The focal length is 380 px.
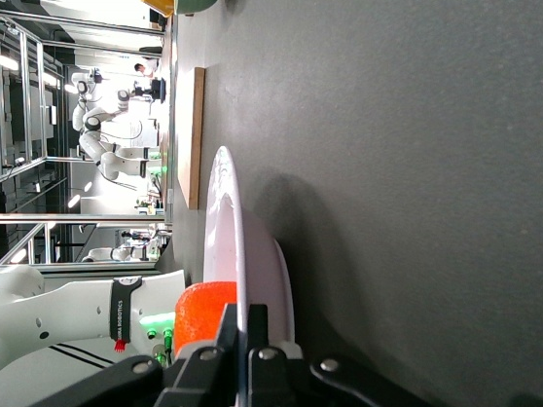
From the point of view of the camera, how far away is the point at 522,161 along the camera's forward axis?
8.6cm

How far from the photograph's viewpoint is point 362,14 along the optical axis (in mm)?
151

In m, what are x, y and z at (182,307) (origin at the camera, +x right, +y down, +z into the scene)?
(-0.055, 0.063, 0.230)

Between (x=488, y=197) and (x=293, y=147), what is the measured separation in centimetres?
13.8

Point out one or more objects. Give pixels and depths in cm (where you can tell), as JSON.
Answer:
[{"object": "plate", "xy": [232, 226]}, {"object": "orange", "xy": [203, 315], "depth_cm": 21.7}]

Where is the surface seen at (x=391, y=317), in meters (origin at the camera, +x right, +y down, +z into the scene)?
(0.041, 0.039, 0.131)

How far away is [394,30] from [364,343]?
115mm

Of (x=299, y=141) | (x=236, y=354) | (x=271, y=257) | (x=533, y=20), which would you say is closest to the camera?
(x=533, y=20)

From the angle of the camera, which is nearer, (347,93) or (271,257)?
(347,93)

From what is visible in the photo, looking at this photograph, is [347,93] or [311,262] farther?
[311,262]

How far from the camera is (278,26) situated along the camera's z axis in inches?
9.80

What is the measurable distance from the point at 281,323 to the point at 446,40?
0.125 m

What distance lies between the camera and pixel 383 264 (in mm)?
135

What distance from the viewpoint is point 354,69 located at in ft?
0.512

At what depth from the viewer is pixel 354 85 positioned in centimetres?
15.6

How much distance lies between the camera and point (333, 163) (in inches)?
6.81

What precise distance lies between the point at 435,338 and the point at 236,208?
0.101m

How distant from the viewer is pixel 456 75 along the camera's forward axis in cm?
10.4
